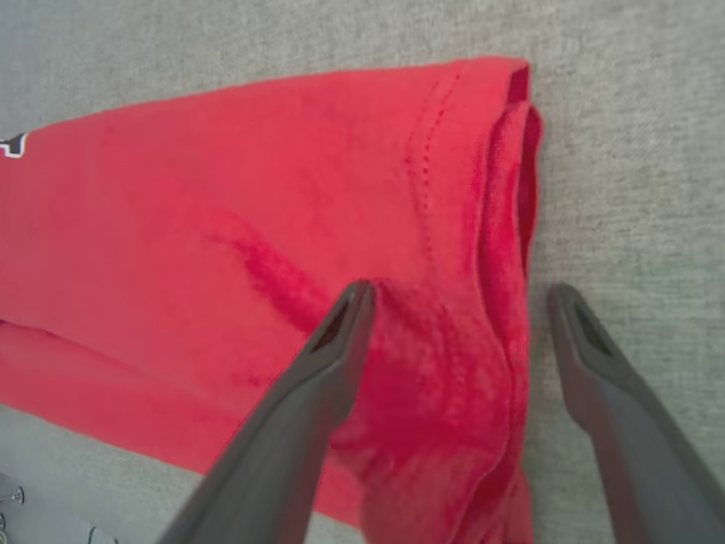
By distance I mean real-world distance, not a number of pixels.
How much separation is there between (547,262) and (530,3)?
0.060 metres

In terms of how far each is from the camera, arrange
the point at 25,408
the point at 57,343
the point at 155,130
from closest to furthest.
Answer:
the point at 155,130
the point at 57,343
the point at 25,408

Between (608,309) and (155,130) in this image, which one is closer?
(608,309)

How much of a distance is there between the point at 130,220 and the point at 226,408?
7.8 cm

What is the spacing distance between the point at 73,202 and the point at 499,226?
180 mm

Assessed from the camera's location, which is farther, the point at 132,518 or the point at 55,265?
the point at 132,518

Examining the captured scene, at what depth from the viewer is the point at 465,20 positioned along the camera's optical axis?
4.02 inches

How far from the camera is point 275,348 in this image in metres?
0.141

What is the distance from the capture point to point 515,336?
95 mm

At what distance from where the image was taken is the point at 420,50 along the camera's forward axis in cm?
10.9

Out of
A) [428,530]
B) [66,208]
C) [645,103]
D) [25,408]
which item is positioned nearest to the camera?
[645,103]

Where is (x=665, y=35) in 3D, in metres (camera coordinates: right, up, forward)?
(0.061, 0.049, 0.078)

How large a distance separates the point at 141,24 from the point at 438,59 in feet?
0.426

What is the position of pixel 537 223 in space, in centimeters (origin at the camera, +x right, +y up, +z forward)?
(4.0, 1.1, 9.7)

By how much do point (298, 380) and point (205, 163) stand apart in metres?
0.093

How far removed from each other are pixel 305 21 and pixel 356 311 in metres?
0.090

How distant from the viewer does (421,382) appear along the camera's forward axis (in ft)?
0.371

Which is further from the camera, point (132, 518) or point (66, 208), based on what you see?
point (132, 518)

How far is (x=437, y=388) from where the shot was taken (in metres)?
0.111

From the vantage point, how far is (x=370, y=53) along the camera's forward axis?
0.387ft

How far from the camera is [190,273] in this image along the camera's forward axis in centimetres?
16.1

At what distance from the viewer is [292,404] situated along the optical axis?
76 mm

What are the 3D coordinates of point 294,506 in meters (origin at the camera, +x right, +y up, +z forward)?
(-0.010, -0.034, 0.068)
